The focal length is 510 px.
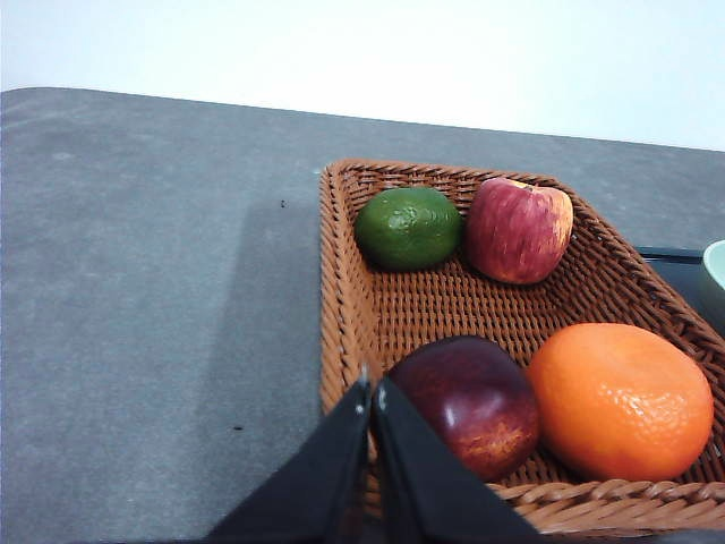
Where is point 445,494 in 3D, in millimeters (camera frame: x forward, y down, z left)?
(78, 34, -10)

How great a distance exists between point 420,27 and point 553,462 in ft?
1.908

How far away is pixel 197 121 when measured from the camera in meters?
0.621

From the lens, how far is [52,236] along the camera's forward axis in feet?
1.234

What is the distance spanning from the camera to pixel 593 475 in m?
0.219

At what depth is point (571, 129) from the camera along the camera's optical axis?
29.71 inches

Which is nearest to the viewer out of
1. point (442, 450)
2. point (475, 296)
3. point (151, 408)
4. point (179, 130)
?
point (442, 450)

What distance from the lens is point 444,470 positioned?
0.084m

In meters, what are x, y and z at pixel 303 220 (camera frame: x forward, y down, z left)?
(0.444, -0.044, 0.064)

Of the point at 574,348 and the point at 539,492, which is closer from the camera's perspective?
the point at 539,492

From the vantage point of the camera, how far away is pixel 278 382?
0.929ft

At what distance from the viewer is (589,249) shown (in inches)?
13.80

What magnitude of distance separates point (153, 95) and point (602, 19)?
1.952ft

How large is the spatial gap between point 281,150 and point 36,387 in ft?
1.242

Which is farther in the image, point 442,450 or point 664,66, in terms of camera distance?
point 664,66

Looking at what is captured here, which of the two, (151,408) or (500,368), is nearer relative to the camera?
(500,368)

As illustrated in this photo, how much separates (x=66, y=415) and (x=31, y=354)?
54 mm

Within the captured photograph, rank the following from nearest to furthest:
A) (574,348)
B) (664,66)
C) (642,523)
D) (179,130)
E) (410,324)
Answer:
(642,523) < (574,348) < (410,324) < (179,130) < (664,66)

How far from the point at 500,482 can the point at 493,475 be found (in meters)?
0.025

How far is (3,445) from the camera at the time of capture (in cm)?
23.1

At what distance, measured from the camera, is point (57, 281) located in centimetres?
33.4

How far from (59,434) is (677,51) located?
81.3cm

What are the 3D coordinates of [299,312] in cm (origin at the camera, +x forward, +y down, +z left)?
(33.7, 2.7, 5.1)
